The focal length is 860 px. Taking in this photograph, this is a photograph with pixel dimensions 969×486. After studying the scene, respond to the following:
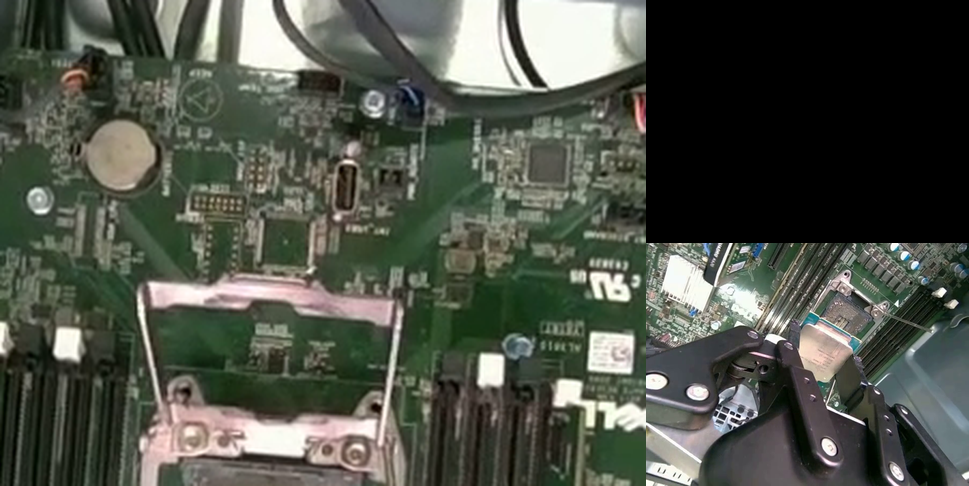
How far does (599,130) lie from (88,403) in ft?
0.548

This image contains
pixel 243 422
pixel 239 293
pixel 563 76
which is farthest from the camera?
pixel 563 76

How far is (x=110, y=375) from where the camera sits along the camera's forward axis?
242 mm

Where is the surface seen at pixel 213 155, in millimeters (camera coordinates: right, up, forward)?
(-32, 25, 251)

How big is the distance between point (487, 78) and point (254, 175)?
0.078 metres

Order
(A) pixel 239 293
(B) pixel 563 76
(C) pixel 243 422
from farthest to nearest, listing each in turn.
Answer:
(B) pixel 563 76 > (C) pixel 243 422 > (A) pixel 239 293

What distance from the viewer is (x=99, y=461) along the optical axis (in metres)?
0.239

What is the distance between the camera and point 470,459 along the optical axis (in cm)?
23.6

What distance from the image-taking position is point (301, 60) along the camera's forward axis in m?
0.266

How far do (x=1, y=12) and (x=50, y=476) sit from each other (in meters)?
0.136

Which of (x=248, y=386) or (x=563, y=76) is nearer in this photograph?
(x=248, y=386)

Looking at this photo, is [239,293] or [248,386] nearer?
[239,293]

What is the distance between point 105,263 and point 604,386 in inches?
5.84

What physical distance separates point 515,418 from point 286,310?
0.072 metres

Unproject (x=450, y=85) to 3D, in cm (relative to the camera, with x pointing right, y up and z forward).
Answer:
(3.8, 4.7, 26.1)

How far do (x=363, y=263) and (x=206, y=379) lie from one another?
0.056 meters

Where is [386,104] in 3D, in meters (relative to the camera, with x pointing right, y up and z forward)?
(0.019, 0.040, 0.251)

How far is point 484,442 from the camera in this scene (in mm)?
237

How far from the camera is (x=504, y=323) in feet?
0.803

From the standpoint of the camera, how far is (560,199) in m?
0.248

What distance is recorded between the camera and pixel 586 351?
24.3 cm

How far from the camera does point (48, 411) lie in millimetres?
241

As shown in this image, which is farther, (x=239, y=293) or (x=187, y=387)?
(x=187, y=387)
